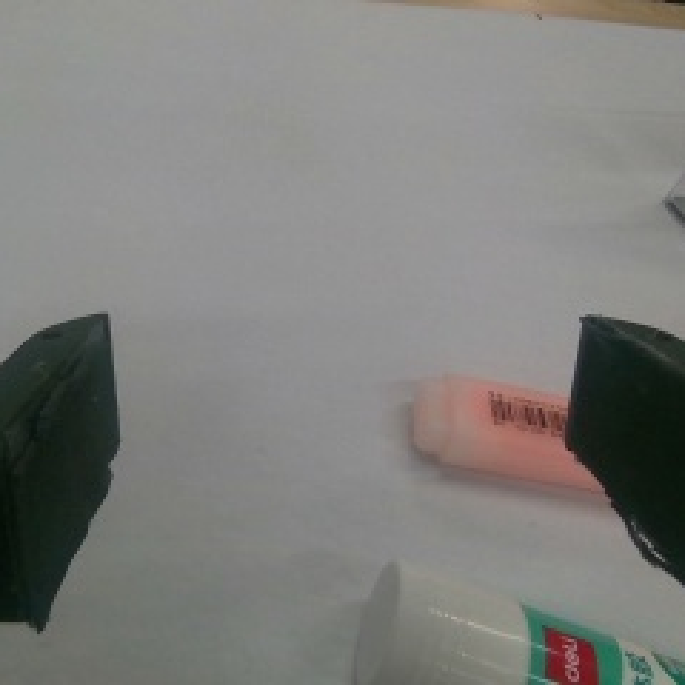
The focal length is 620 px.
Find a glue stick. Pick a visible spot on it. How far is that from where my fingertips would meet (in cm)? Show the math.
Where the fingertips would meet: at (335, 353), depth: about 11.2 cm
Glue stick: at (486, 423), depth: about 16.1 cm
Ahead = object depth - fingertip depth = 16.1 - 11.2 = 4.9 cm
Right of the fingertips: about 4.4 cm
Down from the fingertips: about 1.9 cm
Total distance = sqrt(ahead^2 + right^2 + down^2) = sqrt(4.9^2 + 4.4^2 + 1.9^2) = 6.9 cm
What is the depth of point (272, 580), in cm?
14.1
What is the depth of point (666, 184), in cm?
28.7
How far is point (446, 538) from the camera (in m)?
0.155
